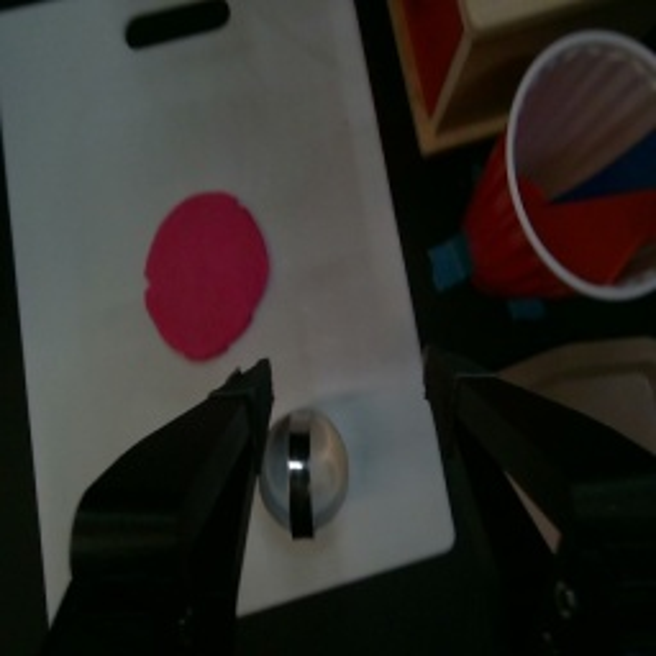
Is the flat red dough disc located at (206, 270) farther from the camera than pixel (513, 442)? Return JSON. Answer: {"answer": true}
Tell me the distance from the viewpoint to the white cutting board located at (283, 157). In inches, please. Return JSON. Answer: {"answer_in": 10.9}
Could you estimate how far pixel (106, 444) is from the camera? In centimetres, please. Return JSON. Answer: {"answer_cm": 26.2}
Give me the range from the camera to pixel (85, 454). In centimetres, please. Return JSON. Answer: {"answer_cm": 26.1}
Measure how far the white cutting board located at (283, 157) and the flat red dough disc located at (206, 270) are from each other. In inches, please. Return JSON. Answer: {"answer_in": 3.1}
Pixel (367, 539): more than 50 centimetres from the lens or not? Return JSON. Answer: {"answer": false}
